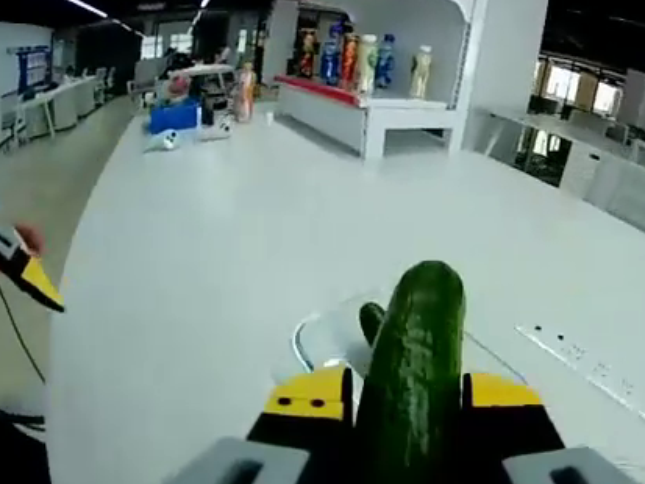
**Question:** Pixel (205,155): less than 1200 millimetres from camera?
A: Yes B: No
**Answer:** A

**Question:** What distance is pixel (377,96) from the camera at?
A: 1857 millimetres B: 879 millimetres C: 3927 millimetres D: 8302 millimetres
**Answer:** B

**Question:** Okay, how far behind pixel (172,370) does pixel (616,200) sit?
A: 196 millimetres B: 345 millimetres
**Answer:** B

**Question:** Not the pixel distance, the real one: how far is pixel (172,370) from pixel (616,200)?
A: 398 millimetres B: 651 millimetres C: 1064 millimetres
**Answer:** C

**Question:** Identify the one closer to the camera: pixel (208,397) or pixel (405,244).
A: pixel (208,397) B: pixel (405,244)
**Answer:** A

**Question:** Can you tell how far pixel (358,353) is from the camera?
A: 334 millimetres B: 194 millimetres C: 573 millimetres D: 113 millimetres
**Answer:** A

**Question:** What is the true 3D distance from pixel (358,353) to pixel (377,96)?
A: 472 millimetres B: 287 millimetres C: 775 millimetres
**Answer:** C

